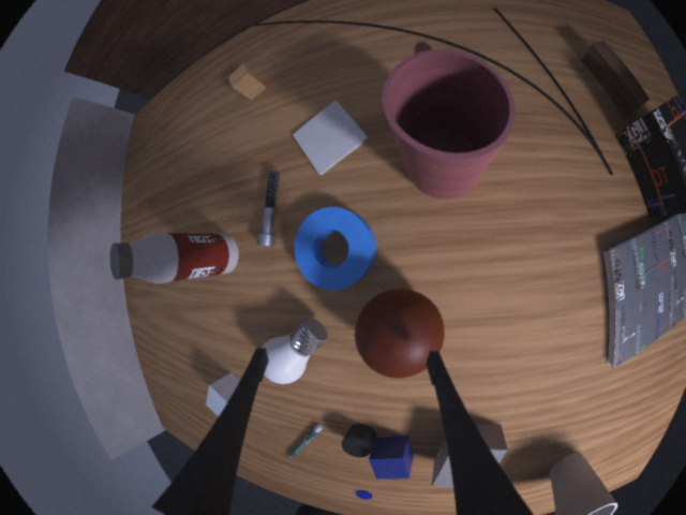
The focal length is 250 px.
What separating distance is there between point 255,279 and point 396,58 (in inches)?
10.88

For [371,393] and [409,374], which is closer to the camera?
[409,374]

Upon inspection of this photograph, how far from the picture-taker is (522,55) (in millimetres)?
145

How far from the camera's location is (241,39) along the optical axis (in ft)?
0.849

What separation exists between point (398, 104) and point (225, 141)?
0.780 feet

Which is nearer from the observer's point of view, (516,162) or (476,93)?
(476,93)

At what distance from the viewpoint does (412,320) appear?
0.146 metres

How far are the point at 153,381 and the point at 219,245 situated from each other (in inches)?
16.88

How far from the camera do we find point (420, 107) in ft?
0.477

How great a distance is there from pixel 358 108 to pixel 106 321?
60.3 cm

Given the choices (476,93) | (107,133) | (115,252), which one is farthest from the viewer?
(107,133)

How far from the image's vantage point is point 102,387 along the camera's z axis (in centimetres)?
29.8

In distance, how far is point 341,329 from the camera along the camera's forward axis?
0.743ft

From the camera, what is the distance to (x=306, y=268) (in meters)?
0.214

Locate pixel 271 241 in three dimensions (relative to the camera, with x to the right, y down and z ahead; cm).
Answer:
(-6.9, -1.5, 23.3)

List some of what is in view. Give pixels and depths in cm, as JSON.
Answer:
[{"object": "bulb", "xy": [293, 351], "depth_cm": 20.3}, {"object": "ball", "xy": [399, 333], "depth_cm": 14.4}, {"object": "bolt", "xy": [269, 211], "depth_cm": 23.0}, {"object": "bottle", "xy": [174, 256], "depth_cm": 18.3}, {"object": "cap", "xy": [359, 440], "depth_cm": 20.1}, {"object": "mug", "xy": [447, 118], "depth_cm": 16.1}]

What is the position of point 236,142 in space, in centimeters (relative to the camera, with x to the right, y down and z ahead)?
(-12.9, -13.9, 26.0)

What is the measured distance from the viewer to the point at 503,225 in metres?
0.173
